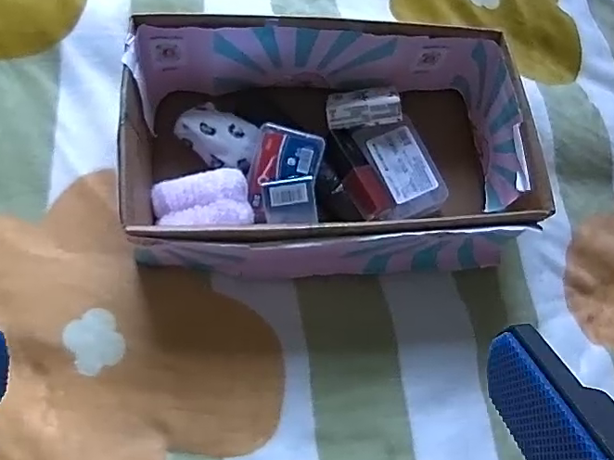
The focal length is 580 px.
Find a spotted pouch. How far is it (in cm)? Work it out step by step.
Location: (218, 137)
Edge pixels: (175, 123), (255, 153)
Size in pixels = √((255 − 175)² + (153 − 123)²) = 85 px
Real size ≈ 7.5 cm
Distance from the camera = focal length × real size ÷ size in pixels = 580 × 7.5 ÷ 85 = 51.2 cm
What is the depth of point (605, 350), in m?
0.453
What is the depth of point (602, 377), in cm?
43.8
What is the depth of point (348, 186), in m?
0.487
